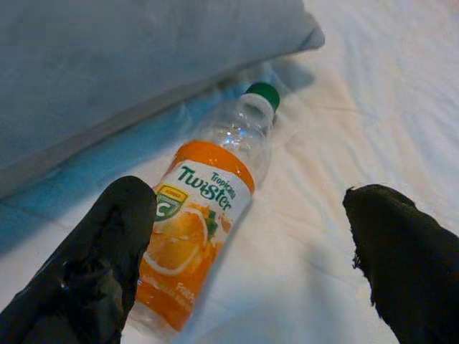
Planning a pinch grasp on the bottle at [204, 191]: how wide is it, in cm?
About 5.1 centimeters.
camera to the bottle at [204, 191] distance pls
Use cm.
I'd say 16.8 centimeters.
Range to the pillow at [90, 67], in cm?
The depth is 13.9 centimeters.
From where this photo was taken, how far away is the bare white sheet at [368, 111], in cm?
26.5 centimeters from the camera.
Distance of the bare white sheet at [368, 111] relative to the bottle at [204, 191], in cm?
Just about 18.3 centimeters.
